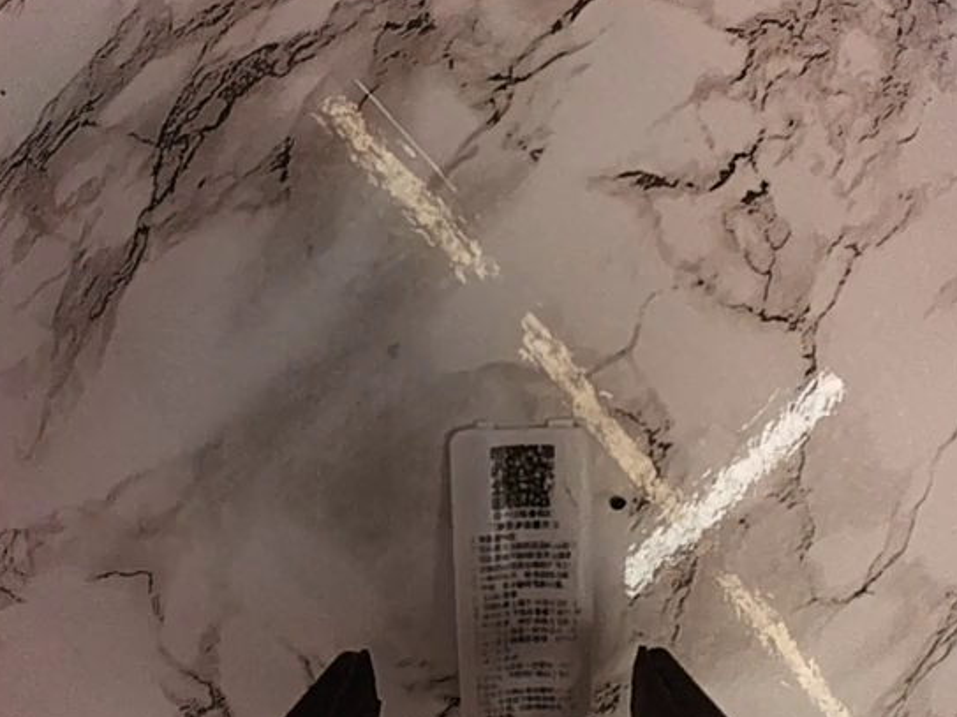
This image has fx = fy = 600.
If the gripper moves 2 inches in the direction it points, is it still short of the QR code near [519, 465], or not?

no

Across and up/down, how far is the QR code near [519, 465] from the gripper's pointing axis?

0.1 inches right / 1.2 inches up

